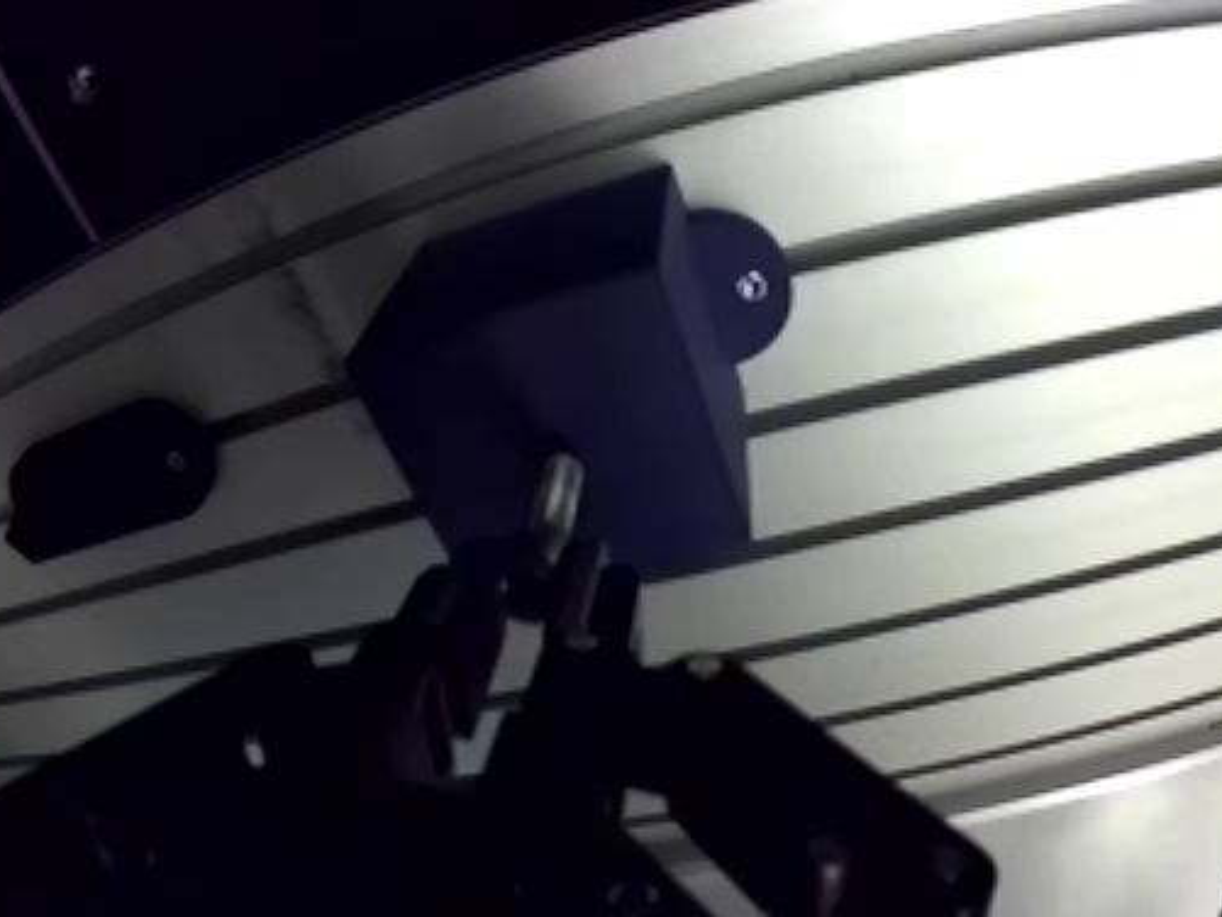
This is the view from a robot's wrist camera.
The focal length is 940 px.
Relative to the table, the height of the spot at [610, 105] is zero inches.
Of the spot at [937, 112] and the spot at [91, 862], the spot at [937, 112] is lower.
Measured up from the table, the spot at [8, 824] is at eight inches.
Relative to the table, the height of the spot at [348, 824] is eight inches.
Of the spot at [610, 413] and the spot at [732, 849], the spot at [732, 849] is higher.
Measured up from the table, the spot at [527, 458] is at three inches.
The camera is ten inches above the table.
